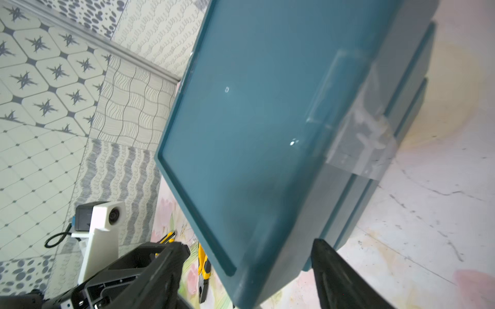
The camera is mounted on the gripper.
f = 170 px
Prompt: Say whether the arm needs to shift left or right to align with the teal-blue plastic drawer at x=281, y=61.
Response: Right

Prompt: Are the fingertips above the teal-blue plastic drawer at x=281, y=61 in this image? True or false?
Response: False

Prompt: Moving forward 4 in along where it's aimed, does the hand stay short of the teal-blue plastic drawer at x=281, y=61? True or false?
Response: False

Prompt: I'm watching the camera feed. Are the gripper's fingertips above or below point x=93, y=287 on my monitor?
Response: Above

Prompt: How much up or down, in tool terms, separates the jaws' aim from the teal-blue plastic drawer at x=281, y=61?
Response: 3.4 in up

